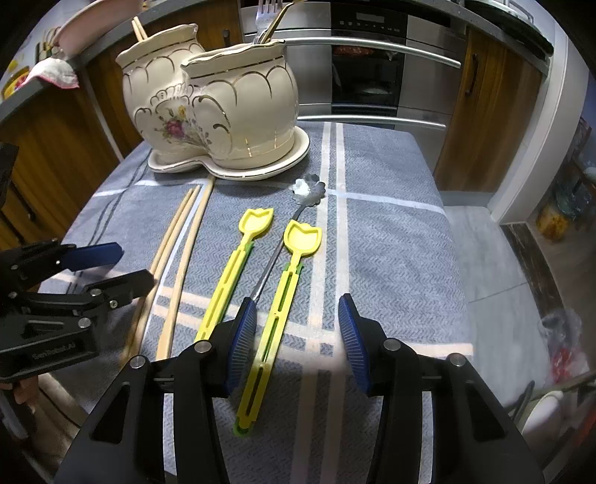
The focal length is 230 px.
Q: How far is point x=135, y=321 from where the picture was taken, in inches? Just the number.
A: 4.9
Q: How far from the camera would you say point x=133, y=111 is, in inches? Just the number.
A: 5.5
Q: How far is point x=108, y=237 located from point x=135, y=321, in inches? Just the number.
A: 4.5
Q: What's the range from the camera to point x=142, y=322, in inches? Just the number.
A: 4.9
Q: Can you tell me which is farther away, point x=469, y=273 or point x=108, y=237?
A: point x=469, y=273
Q: How far from the camera would you say point x=218, y=352 is, in inches? Just the number.
A: 2.9
Q: Camera-to-point x=315, y=312 range, in inches? Just the number.
A: 5.0
